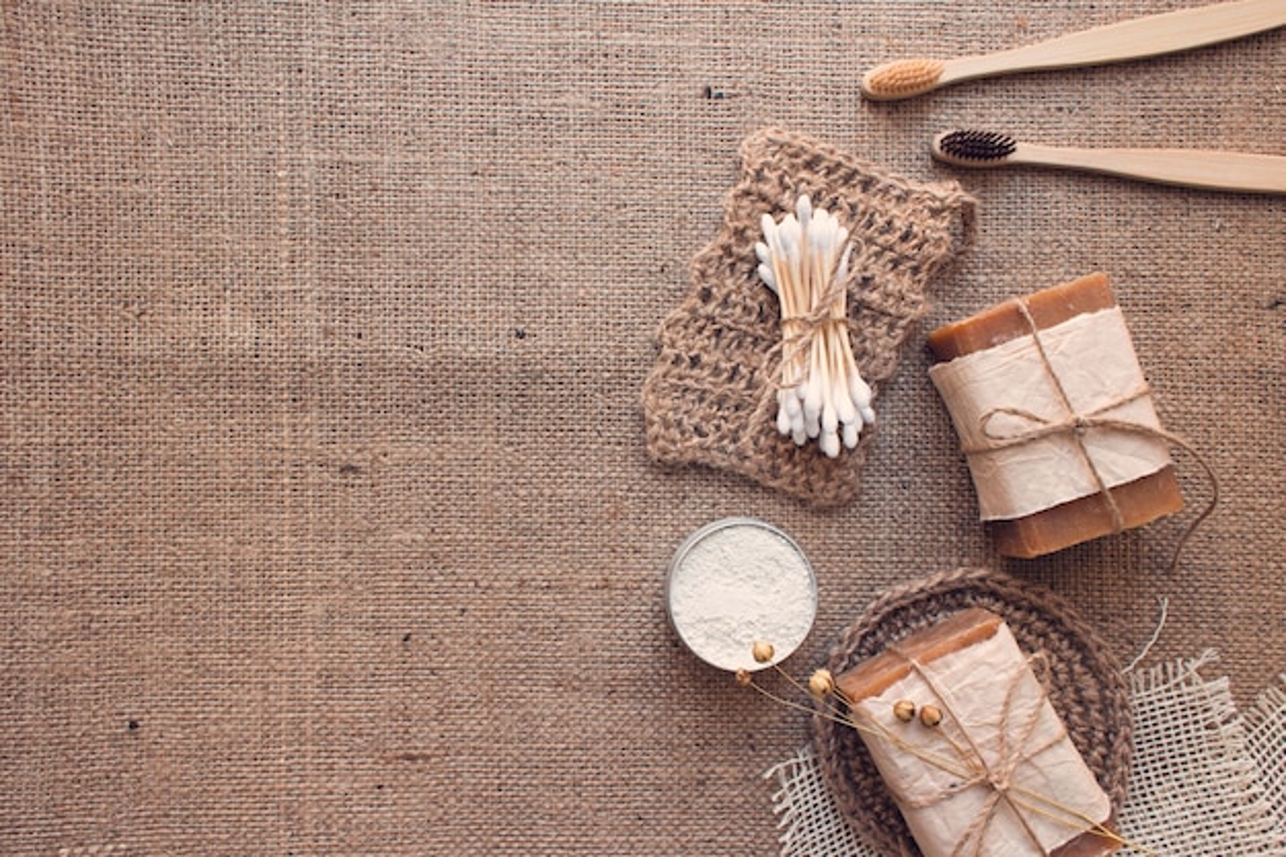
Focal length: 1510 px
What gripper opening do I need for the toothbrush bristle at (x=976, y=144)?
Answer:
0.9 centimeters
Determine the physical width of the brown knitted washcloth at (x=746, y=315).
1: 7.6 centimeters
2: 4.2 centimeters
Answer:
1: 7.6 centimeters
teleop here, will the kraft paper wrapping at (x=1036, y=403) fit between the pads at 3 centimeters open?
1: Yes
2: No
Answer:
2: No
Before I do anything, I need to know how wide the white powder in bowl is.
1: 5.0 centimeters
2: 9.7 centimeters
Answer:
1: 5.0 centimeters
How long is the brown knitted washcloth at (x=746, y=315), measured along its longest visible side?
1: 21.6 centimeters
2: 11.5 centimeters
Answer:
2: 11.5 centimeters
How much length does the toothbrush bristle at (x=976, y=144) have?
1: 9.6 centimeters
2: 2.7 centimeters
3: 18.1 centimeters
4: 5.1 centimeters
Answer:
2: 2.7 centimeters
